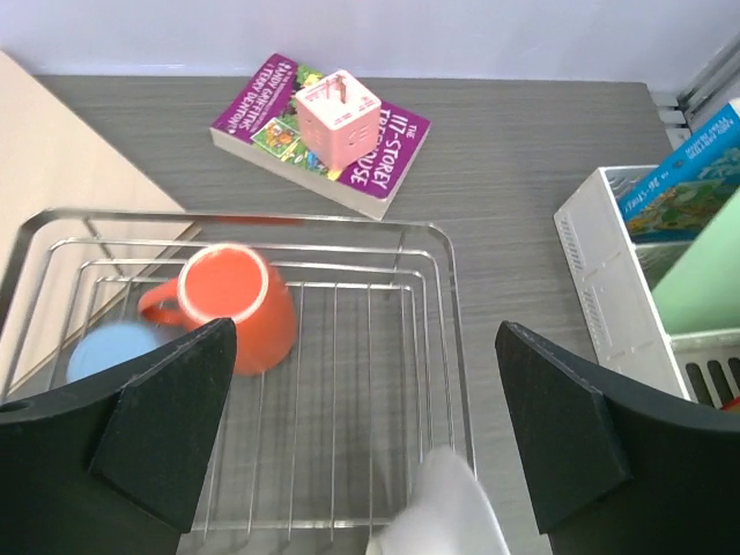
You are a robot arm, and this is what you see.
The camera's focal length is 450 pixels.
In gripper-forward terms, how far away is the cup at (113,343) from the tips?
55 mm

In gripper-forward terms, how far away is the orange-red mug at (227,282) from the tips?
101 mm

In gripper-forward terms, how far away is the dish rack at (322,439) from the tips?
56 mm

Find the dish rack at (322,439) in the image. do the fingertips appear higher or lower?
higher

